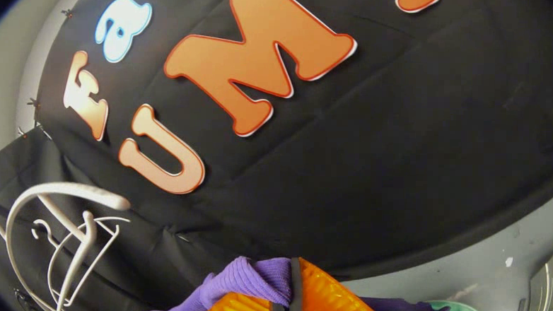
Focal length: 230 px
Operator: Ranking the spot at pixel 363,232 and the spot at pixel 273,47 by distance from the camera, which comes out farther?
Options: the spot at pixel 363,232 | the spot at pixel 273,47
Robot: the spot at pixel 363,232
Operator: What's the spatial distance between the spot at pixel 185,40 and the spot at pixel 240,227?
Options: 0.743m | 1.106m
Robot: 0.743m
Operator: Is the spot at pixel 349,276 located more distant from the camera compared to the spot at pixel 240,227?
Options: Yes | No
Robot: Yes
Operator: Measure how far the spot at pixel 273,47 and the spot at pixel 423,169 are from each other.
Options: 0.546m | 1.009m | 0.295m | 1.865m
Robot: 0.546m
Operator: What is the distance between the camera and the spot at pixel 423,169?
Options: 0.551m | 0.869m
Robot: 0.551m
